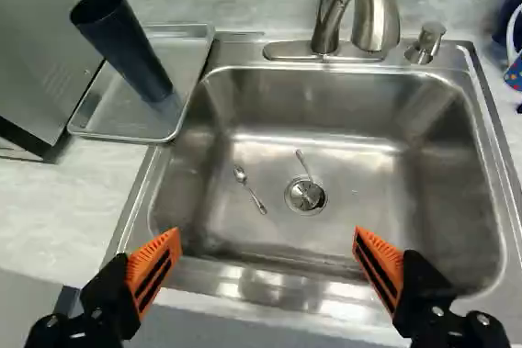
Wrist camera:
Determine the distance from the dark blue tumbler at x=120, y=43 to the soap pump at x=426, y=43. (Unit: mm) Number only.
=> 538
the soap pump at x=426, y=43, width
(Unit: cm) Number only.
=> 4.5
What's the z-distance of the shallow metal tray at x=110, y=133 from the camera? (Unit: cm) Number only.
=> 43.5
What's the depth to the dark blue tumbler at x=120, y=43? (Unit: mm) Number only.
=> 342
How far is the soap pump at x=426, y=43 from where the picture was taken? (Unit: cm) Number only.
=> 40.4
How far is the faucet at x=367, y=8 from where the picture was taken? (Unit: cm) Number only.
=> 22.6
